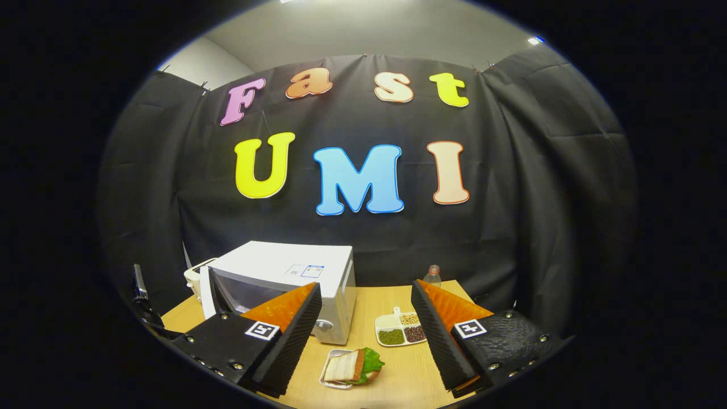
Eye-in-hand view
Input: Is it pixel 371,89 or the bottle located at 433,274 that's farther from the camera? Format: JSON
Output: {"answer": "pixel 371,89"}
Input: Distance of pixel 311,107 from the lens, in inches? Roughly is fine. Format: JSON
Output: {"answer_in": 26}
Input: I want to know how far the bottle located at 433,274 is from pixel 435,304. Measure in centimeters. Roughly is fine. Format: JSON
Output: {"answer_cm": 42}
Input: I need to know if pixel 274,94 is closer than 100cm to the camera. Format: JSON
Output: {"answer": true}
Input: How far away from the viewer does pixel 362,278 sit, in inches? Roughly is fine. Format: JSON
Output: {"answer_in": 28}
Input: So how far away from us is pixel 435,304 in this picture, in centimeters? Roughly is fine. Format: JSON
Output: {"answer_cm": 10}
